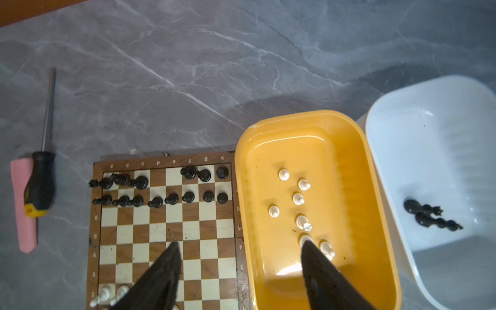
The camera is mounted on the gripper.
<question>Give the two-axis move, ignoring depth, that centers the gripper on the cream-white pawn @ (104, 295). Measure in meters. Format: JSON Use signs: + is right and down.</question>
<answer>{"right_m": -0.19, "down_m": 0.19}</answer>
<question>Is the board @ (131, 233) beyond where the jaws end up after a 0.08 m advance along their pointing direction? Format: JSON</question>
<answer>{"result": true}</answer>
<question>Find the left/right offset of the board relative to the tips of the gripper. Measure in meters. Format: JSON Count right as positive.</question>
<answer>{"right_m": -0.16}</answer>
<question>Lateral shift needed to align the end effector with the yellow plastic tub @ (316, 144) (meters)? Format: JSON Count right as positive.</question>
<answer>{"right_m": 0.12}</answer>
